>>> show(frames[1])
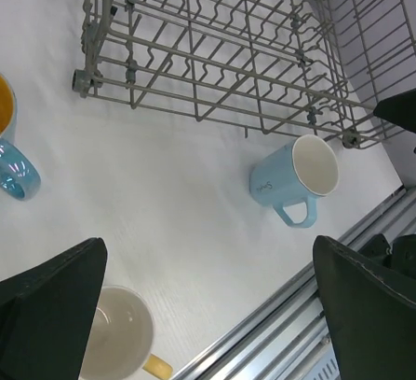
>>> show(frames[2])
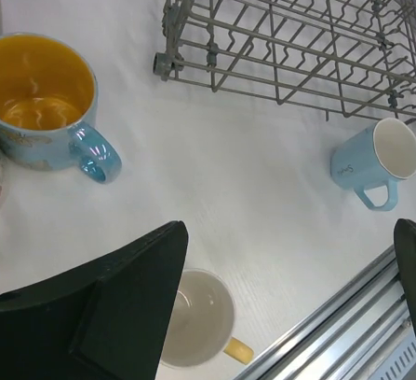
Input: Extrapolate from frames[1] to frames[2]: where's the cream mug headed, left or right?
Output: Right
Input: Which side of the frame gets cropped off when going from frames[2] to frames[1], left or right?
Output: Left
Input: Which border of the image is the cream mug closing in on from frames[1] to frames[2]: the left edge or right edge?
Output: Right edge
